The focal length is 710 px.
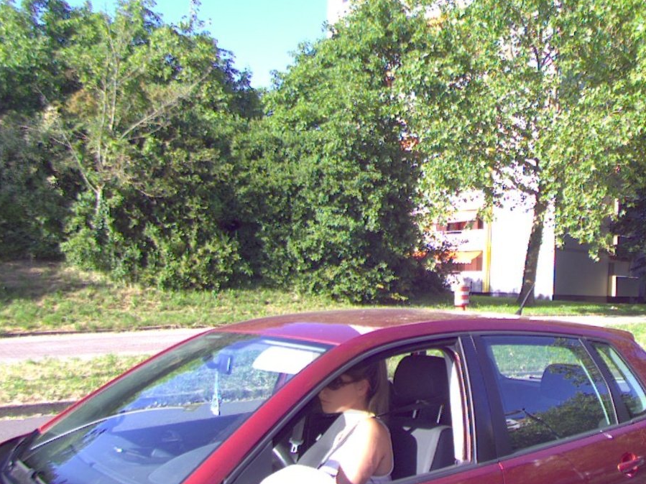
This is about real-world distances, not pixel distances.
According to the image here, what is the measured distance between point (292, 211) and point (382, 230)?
3.17 m

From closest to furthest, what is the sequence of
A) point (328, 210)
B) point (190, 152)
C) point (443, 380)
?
point (443, 380) → point (190, 152) → point (328, 210)

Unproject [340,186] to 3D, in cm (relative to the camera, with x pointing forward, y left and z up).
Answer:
(2296, -61, 169)

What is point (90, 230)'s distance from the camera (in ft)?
65.2

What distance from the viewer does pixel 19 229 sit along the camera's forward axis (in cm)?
2035

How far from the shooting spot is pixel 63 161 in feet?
68.8

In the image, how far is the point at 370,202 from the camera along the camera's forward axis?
23061 millimetres

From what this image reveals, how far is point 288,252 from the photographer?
2254 cm

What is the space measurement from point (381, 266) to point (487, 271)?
24743mm

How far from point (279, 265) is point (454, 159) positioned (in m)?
6.21

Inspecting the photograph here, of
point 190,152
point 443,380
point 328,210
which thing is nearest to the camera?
point 443,380

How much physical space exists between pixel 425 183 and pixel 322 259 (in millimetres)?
4178

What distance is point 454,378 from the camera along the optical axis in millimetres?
3891

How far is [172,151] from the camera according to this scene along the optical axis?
20687 mm

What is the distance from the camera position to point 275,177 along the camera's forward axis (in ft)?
74.6

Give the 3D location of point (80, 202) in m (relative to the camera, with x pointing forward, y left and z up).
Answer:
(20.10, 6.43, 0.98)

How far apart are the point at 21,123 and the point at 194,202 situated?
6133 mm

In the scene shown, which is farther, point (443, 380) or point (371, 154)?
point (371, 154)

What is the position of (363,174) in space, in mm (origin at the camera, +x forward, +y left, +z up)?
(22702, -1316, 2054)

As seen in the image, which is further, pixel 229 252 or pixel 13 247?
pixel 229 252

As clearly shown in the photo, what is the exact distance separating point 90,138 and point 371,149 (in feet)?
27.6

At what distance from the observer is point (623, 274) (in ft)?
157

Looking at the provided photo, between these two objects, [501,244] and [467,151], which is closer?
[467,151]
